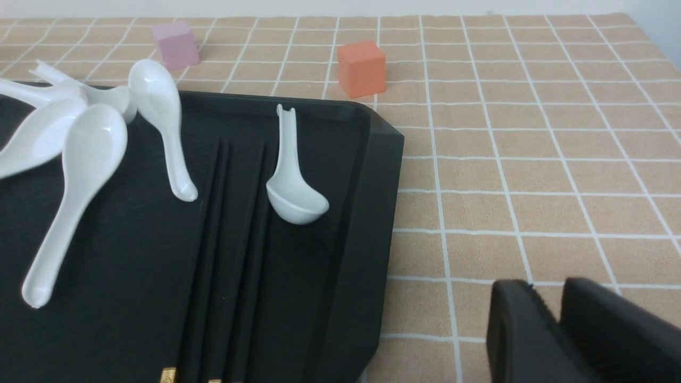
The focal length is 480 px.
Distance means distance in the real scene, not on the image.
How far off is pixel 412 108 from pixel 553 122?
0.115 metres

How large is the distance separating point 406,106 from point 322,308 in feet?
0.725

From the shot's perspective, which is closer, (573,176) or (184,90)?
(573,176)

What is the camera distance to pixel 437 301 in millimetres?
277

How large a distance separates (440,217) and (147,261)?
7.49 inches

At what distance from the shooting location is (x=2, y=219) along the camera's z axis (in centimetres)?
33.3

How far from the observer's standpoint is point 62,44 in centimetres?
52.7

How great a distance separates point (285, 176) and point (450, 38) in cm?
28.3

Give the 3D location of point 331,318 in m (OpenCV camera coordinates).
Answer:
(-0.009, 0.059, 0.240)

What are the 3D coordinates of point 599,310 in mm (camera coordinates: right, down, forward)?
(48, 21, 93)

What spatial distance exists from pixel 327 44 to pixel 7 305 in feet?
1.208

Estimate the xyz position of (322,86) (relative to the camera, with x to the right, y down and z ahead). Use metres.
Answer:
(-0.026, -0.106, 0.451)

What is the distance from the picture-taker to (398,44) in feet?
1.678

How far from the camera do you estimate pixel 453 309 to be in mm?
272

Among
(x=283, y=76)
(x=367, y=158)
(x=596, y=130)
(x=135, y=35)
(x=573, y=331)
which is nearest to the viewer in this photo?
(x=573, y=331)

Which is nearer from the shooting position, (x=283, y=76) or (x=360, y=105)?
(x=360, y=105)

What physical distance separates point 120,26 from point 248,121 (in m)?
0.264

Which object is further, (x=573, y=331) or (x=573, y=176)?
(x=573, y=176)

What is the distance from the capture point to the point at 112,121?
0.363 m

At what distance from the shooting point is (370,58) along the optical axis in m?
0.417

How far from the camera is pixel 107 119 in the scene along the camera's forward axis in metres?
0.363

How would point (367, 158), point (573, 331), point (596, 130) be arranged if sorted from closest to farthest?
1. point (573, 331)
2. point (367, 158)
3. point (596, 130)

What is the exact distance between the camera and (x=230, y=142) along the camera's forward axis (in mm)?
387
